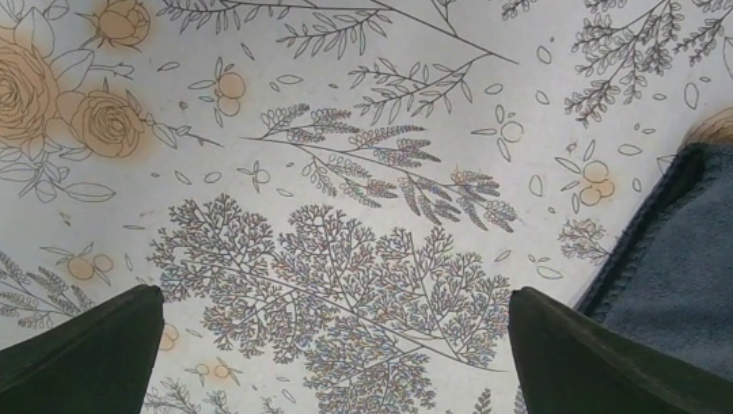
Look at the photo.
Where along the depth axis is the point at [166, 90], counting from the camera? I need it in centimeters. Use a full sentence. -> From the viewpoint of this photo, the point at [166, 90] is 21.9 cm away.
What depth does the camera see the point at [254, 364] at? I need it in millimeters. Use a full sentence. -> The point at [254, 364] lies at roughly 262 mm from the camera.
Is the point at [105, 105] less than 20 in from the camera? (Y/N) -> Y.
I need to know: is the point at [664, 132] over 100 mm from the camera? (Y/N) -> Y.
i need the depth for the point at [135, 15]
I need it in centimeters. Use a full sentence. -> The z-distance from the camera to the point at [135, 15] is 21.0 cm.
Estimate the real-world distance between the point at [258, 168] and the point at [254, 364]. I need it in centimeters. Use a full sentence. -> The segment joining the point at [258, 168] and the point at [254, 364] has a length of 9.3 cm.
